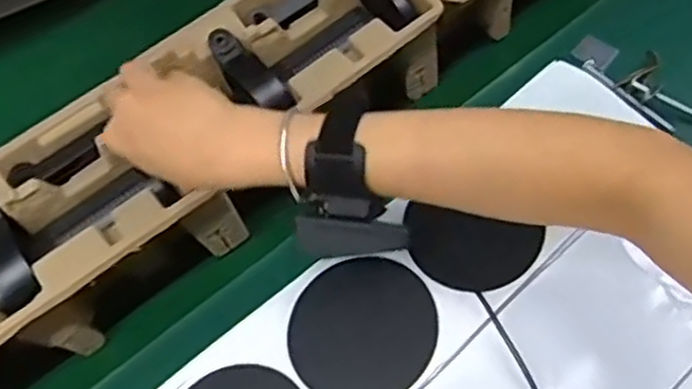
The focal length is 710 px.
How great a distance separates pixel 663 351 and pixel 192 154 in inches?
12.71

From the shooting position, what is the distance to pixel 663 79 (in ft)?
1.965

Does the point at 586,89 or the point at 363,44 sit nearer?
the point at 586,89

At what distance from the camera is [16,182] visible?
1.898ft

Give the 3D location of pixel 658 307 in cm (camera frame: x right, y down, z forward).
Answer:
(20.6, 7.5, 44.7)

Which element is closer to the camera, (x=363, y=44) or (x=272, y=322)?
(x=272, y=322)

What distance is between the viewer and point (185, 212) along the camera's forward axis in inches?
21.18

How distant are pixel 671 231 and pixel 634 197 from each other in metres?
0.025

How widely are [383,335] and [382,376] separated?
0.084 ft

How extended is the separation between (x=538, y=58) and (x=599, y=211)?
31.5 centimetres

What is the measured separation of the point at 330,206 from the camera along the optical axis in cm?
43.3

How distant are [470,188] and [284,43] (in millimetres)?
283

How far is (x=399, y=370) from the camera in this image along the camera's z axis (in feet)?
1.481

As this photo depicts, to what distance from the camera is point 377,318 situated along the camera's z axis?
0.468 metres

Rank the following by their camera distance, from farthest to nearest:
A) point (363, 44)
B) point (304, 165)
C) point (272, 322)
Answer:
point (363, 44), point (272, 322), point (304, 165)

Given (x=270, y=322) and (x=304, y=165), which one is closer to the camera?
(x=304, y=165)

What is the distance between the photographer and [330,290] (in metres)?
0.478

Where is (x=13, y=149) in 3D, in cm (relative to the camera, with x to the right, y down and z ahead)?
(-25.4, -3.7, 59.3)

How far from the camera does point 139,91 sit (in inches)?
18.85

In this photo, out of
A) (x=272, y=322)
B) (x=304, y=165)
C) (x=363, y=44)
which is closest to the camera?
(x=304, y=165)

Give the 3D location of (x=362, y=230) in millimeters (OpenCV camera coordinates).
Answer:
(11, 21, 435)

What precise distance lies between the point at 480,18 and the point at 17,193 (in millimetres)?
402

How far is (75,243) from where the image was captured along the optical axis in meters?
0.532
